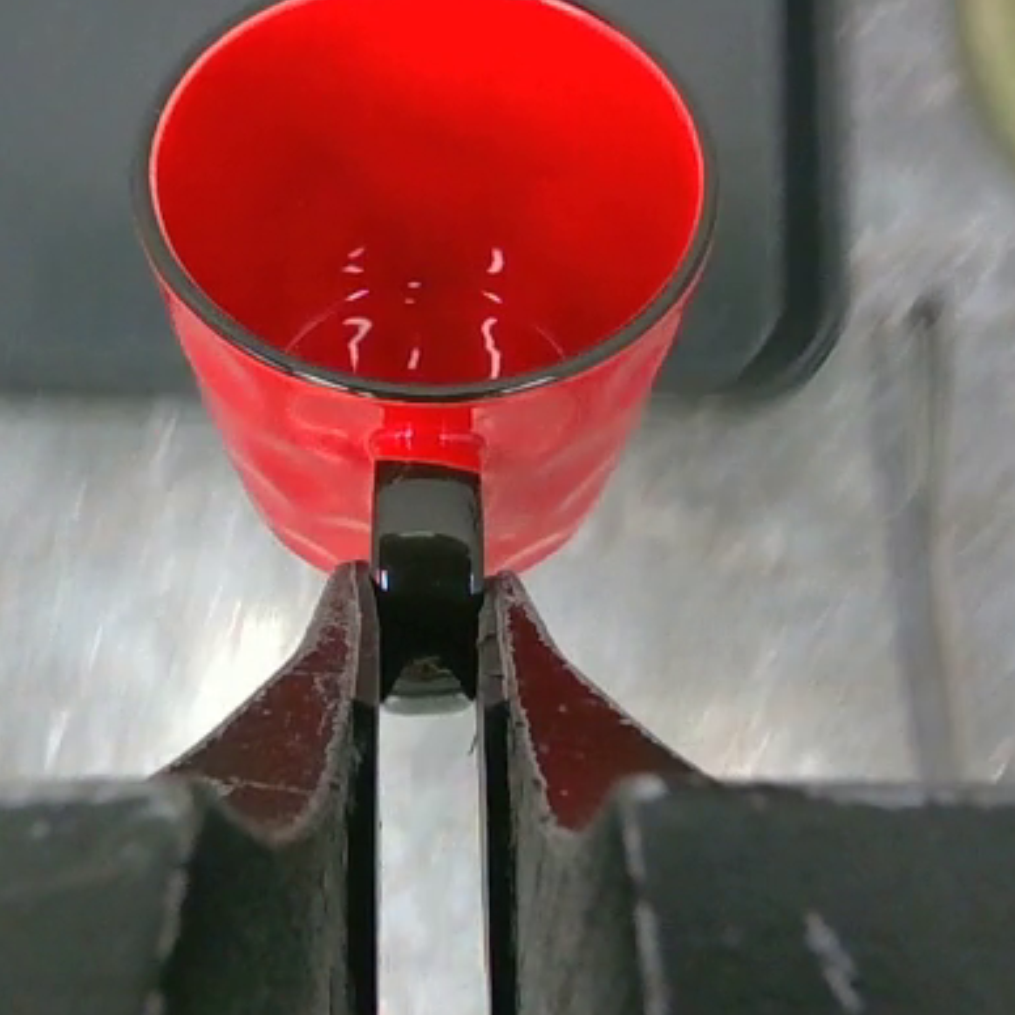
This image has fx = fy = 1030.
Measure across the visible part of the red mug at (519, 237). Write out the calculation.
Physical size: about 8.0 cm
Edges: (191, 364), (709, 165)
Size in the image = sqrt((709 - 191)^2 + (364 - 165)^2) = 555 px
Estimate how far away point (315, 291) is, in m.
0.198
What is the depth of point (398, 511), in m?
0.135
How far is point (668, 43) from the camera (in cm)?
32.5
